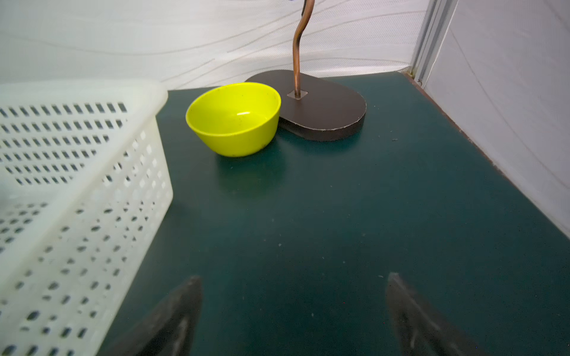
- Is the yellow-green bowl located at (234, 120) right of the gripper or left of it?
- Left.
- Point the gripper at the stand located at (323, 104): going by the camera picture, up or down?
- Up.
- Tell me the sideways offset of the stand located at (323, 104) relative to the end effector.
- Right by 46 millimeters.
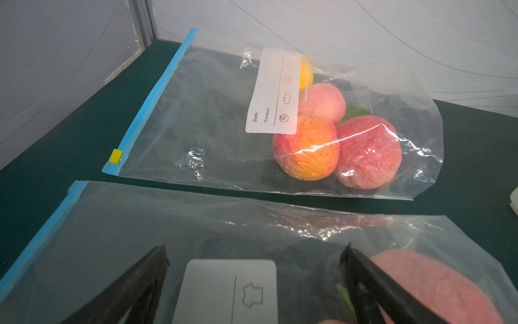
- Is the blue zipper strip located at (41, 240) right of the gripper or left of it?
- Left.
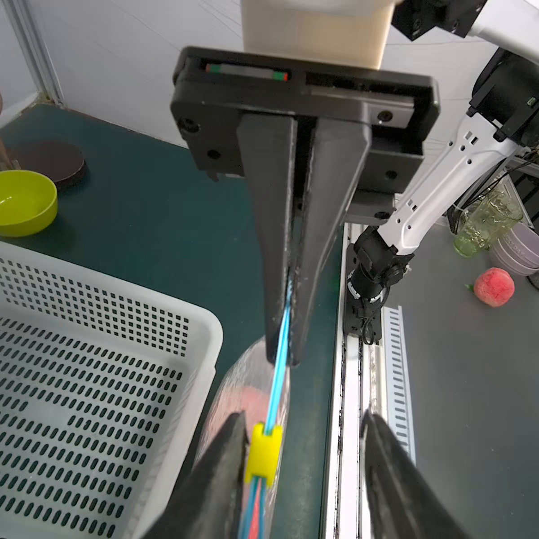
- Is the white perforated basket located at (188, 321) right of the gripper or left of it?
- Left.
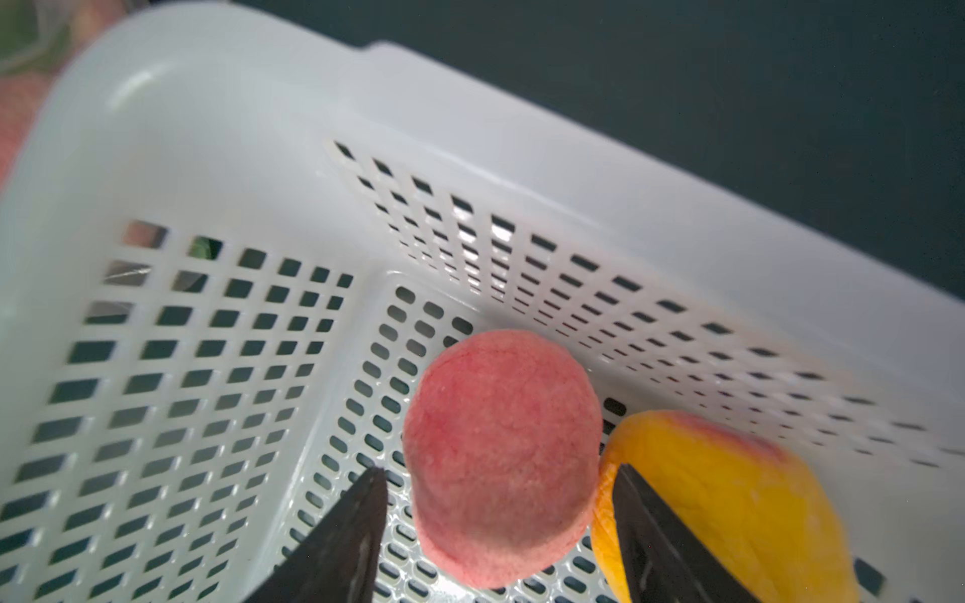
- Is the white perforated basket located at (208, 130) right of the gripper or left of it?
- Left.
